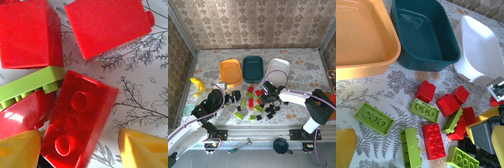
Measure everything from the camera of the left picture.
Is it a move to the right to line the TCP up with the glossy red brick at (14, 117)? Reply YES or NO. NO.
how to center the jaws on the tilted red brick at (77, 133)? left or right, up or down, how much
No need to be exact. Left: 0 centimeters, then up: 1 centimeter.
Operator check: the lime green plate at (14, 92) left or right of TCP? Left.
